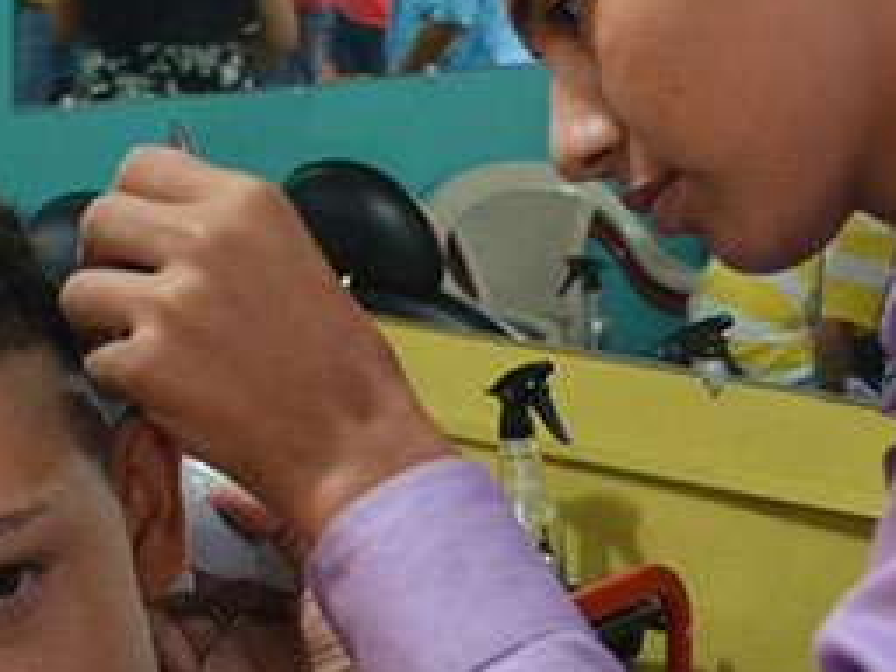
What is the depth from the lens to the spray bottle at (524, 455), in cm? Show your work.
Opposite edges: (534, 360), (556, 574)
True size across the line of sight ~ 28.4 cm
Apparent size = sqrt((556 - 534)**2 + (574 - 360)**2) = 215 px
Focal length ~ 2040 px
Distance from the camera = focal length * true size / apparent size = 2040 * 28.4 / 215 = 269.5 cm
